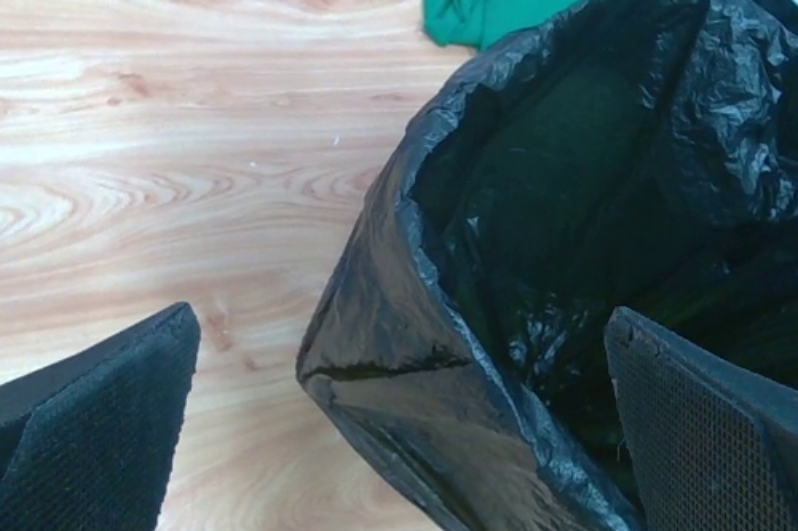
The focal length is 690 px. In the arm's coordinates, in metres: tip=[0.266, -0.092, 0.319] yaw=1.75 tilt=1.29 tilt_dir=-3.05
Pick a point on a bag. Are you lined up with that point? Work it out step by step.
Bag: at (648, 168)
Where the gripper would land if it went straight down: (266, 441)
Error right in the picture ≈ 0.155 m
Error up in the picture ≈ 0.116 m
Picture right, in the arm's axes = (cos(yaw), sin(yaw)) = (cos(1.75), sin(1.75)) = (-0.178, 0.984)
Picture up, in the arm's axes = (-sin(yaw), cos(yaw)) = (-0.984, -0.178)
Move = error right × picture right + error up × picture up = 0.155 × (-0.178, 0.984) + 0.116 × (-0.984, -0.178) = (-0.142, 0.132) m
Target = tip + move = (0.266, -0.092) + (-0.142, 0.132) = (0.124, 0.040) m
Distance to move = √((-0.142)² + 0.132²) = 0.194 m
Lined up (within 0.02 m)? 0.194 ≥ 0.02, so no
